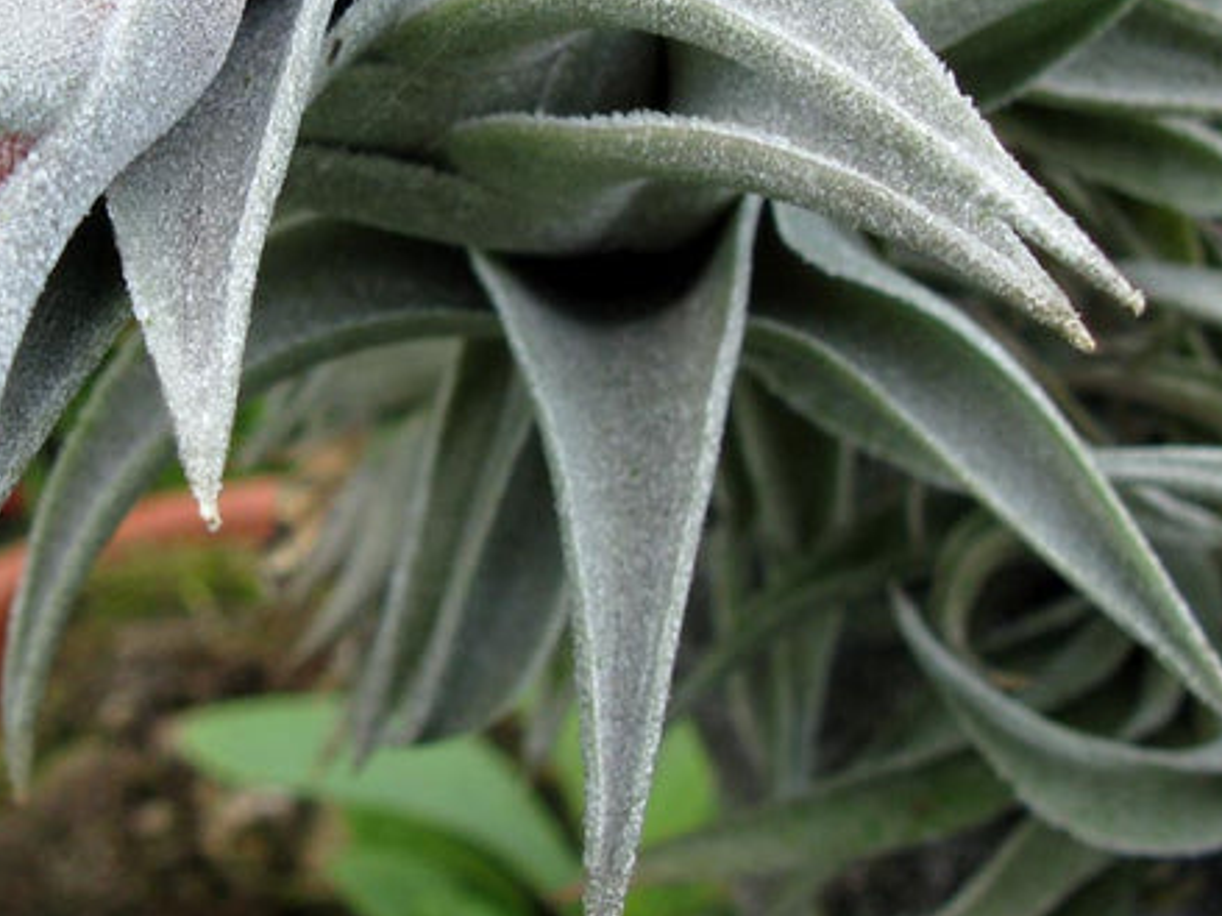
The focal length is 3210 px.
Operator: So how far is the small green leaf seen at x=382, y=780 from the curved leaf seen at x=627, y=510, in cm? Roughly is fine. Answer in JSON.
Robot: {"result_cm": 15}
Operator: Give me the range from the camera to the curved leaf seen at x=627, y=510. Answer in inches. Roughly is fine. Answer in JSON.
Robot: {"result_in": 9}
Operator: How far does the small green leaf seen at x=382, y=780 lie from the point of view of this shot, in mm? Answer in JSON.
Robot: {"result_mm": 372}
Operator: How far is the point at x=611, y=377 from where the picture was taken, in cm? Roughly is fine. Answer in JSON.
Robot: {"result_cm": 23}
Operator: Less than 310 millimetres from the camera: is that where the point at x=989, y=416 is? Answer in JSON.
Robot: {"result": true}
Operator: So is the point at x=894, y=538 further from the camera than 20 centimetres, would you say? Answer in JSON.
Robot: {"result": true}
